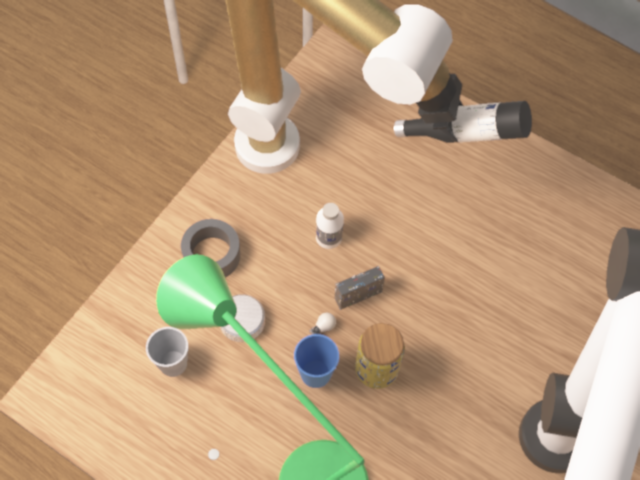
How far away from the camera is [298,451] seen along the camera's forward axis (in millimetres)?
1628

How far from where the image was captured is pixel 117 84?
284.0 centimetres

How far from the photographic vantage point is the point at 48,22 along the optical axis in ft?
9.656

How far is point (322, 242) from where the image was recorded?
1812 millimetres

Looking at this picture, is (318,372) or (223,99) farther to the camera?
(223,99)

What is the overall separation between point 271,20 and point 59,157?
1.339 meters

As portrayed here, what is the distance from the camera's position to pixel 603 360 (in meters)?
1.186

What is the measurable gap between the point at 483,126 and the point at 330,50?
629 mm

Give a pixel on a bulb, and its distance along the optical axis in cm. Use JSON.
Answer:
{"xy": [324, 324], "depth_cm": 172.4}

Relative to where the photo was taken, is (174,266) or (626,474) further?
(174,266)

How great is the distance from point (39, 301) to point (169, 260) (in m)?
0.848

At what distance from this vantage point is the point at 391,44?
136.1 centimetres

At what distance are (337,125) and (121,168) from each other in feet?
3.160

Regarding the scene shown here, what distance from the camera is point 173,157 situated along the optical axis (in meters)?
2.725

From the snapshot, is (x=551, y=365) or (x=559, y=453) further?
(x=551, y=365)

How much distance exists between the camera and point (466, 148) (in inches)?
76.38

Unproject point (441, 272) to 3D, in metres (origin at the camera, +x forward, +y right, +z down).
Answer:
(1.810, 0.235, 0.063)

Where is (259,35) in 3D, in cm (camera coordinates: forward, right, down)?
(157.1, -10.1, -34.3)
